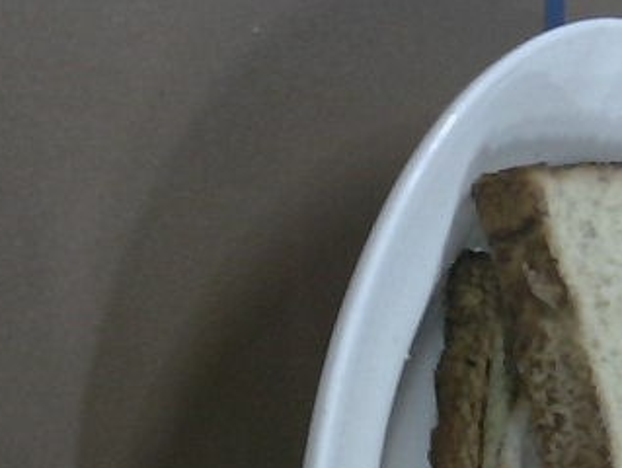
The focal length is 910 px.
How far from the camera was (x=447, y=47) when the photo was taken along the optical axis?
217 millimetres

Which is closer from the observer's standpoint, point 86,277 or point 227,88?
point 86,277

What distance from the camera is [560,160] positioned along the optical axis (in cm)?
20.4

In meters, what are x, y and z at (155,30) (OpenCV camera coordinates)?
(-0.027, -0.036, 0.162)

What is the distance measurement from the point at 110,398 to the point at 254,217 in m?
0.045

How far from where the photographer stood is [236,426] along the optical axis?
16.9cm

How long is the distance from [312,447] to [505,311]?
61 millimetres

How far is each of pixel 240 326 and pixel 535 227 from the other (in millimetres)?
58

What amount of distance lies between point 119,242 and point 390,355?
5.1 centimetres

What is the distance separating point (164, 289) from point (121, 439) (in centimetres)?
2.7

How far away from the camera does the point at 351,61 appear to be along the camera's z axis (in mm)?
195

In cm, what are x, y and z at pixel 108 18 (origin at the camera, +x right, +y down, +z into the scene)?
(-3.4, -3.6, 15.6)

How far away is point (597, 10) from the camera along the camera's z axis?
0.874ft

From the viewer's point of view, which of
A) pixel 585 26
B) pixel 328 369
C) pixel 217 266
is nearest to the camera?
pixel 328 369

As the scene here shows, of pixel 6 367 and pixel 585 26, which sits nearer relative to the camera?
pixel 6 367

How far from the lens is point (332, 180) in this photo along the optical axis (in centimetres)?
18.9

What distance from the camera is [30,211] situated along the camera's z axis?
0.145 meters

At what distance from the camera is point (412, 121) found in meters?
0.207

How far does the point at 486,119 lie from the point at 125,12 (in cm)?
6.8

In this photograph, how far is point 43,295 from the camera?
0.477 feet

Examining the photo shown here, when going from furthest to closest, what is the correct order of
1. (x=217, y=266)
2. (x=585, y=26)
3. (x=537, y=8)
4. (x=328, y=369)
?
1. (x=537, y=8)
2. (x=585, y=26)
3. (x=217, y=266)
4. (x=328, y=369)

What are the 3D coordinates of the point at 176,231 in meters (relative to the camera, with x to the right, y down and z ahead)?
(-0.024, 0.000, 0.163)
